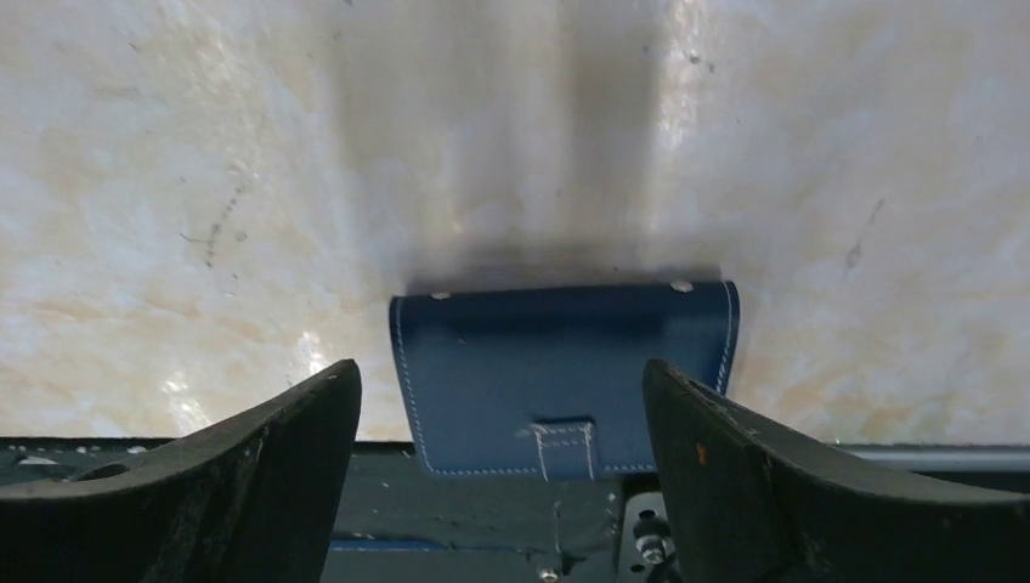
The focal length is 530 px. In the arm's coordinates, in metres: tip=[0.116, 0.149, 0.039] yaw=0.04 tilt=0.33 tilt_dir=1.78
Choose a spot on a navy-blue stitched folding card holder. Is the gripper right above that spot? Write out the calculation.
Navy-blue stitched folding card holder: pixel (520, 361)
Spot straight below the gripper: (504, 339)
Error right in the picture ≈ 0.006 m
Error up in the picture ≈ -0.008 m
Picture right, in the arm's axes = (cos(yaw), sin(yaw)) = (cos(0.04), sin(0.04)) = (0.999, 0.040)
Picture up, in the arm's axes = (-sin(yaw), cos(yaw)) = (-0.040, 0.999)
Move = error right × picture right + error up × picture up = 0.006 × (0.999, 0.040) + (-0.008) × (-0.040, 0.999) = (0.006, -0.008) m
Target = tip + move = (0.116, 0.149) + (0.006, -0.008) = (0.122, 0.141) m
Length of the move = √(0.006² + (-0.008)²) = 0.010 m
Lined up (within 0.02 m)? 0.010 < 0.02, so yes
